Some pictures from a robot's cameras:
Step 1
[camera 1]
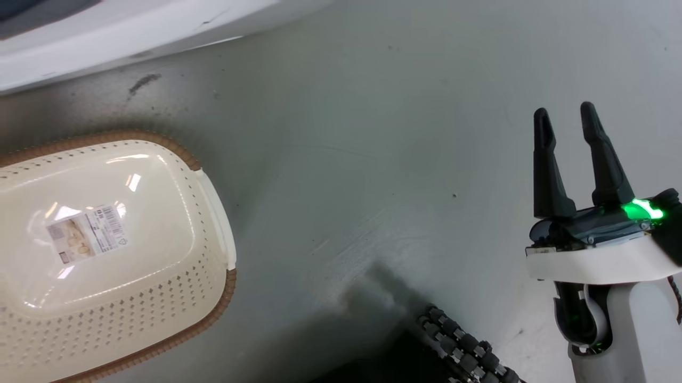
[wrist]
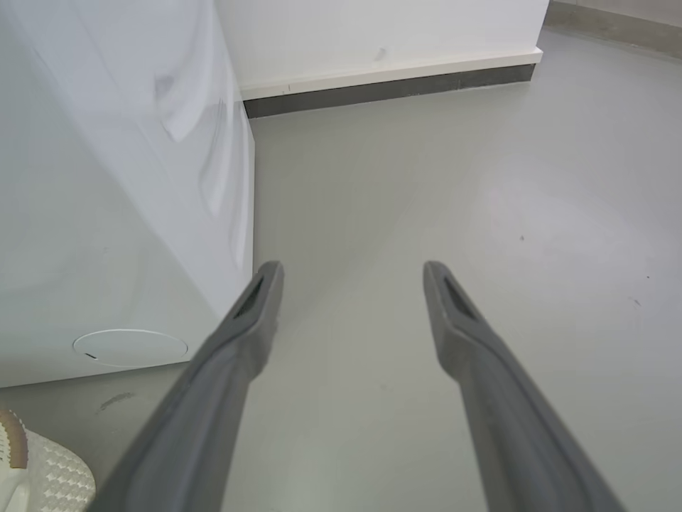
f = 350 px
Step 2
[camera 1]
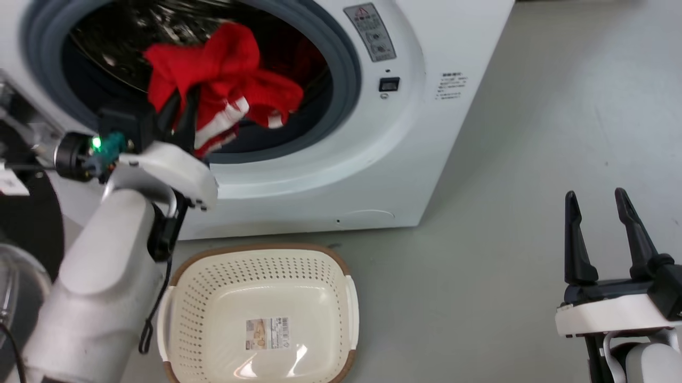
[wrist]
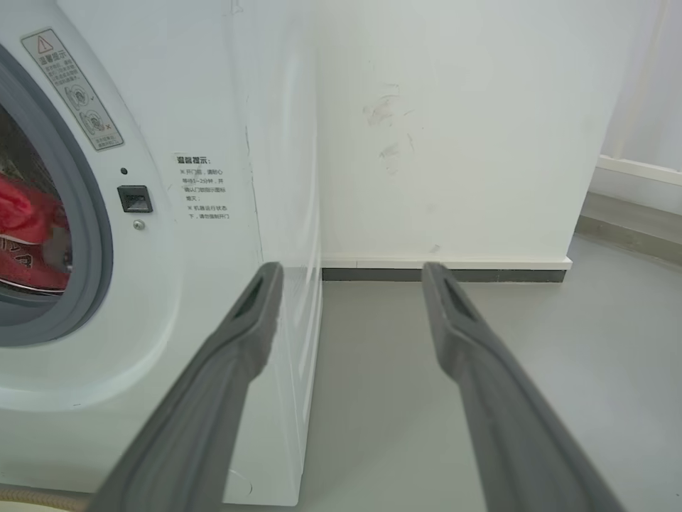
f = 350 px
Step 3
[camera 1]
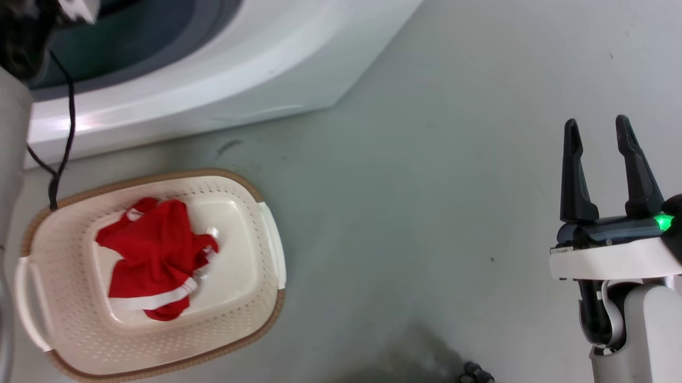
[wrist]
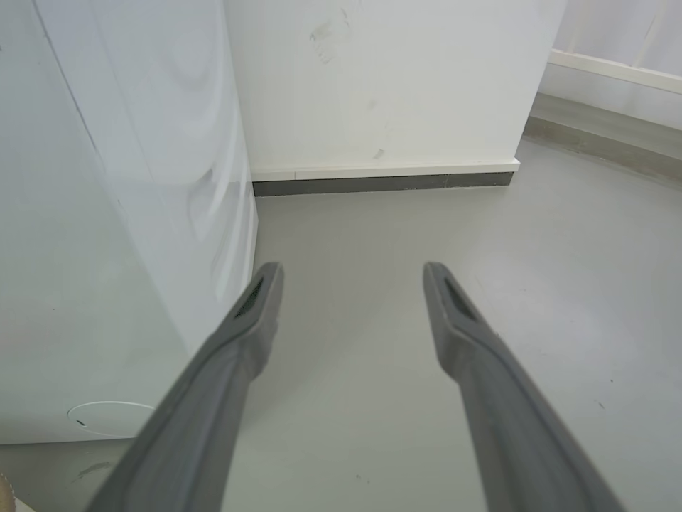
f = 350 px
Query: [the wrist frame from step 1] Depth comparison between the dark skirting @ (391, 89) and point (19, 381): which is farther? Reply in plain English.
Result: That would be the dark skirting @ (391, 89).
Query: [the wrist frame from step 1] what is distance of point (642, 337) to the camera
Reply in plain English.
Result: 449 millimetres, roughly.
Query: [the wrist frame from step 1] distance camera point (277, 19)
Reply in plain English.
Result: Depth: 686 millimetres.
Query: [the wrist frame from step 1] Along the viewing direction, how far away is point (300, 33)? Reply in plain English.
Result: I'd estimate 711 millimetres.
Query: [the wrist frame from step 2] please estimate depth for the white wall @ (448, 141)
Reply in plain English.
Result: Looks like 819 millimetres.
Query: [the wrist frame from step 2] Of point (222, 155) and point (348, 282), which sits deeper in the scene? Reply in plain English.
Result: Point (348, 282) is the more distant one.
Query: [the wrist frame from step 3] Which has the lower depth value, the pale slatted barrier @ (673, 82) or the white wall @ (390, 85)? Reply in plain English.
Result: That's the white wall.
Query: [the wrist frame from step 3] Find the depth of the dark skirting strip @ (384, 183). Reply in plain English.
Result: The camera is 928 millimetres from the dark skirting strip @ (384, 183).
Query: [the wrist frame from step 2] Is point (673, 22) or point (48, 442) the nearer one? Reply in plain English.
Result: Point (48, 442) is closer to the camera.
